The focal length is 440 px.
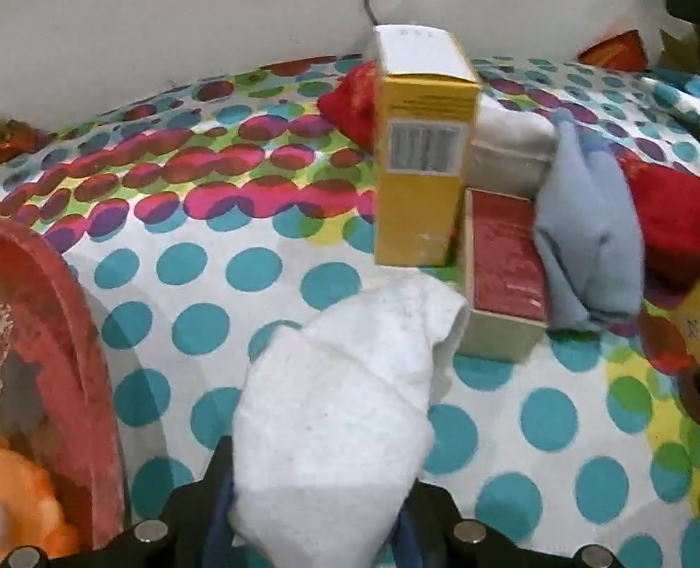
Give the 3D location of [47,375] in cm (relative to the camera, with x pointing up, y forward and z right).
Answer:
(-3.6, 14.9, -12.8)

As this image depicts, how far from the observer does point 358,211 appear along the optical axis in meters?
0.203

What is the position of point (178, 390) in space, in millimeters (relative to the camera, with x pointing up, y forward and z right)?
(-38, 148, -63)

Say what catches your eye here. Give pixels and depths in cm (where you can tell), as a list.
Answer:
- white sock [338,438]: 8.9 cm
- red tray [51,303]

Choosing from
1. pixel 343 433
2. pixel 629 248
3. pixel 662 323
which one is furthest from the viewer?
pixel 662 323

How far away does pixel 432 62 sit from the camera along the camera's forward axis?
0.121 m

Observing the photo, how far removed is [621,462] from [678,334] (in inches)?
2.98

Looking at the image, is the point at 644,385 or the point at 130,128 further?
the point at 130,128

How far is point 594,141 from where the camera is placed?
173mm

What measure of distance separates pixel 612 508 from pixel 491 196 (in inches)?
4.99

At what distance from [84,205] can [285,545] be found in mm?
221

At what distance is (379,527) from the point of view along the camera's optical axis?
0.083 meters

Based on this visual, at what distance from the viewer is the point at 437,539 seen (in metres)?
0.070

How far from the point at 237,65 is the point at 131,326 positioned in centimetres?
23.3

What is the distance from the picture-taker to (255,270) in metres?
0.182

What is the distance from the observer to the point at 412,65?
119 millimetres

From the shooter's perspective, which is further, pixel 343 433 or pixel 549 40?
pixel 549 40

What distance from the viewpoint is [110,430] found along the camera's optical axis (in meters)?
0.100
